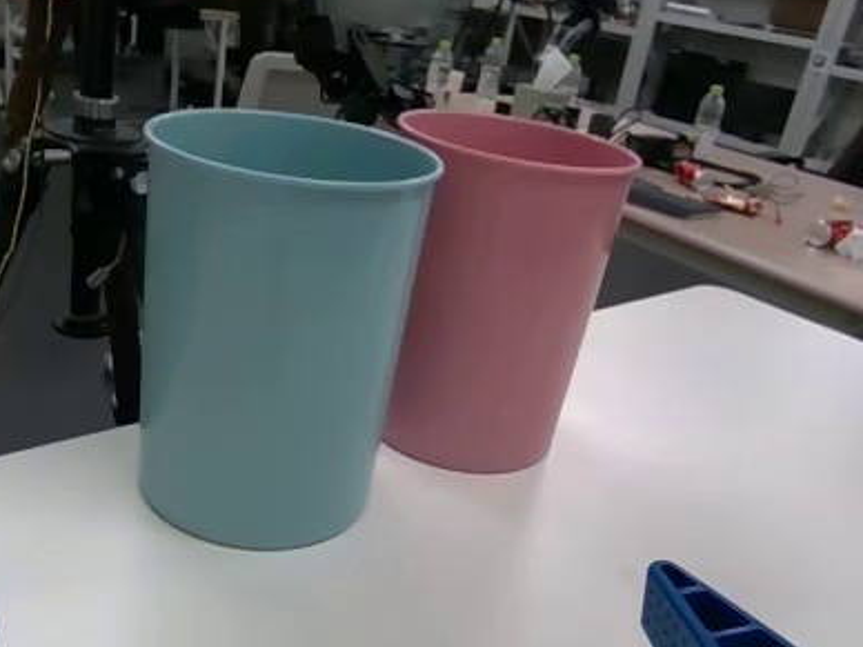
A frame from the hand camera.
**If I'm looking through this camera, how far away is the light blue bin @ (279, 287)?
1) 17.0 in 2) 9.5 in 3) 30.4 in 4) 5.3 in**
1)

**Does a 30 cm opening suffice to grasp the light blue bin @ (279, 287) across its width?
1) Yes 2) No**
1)

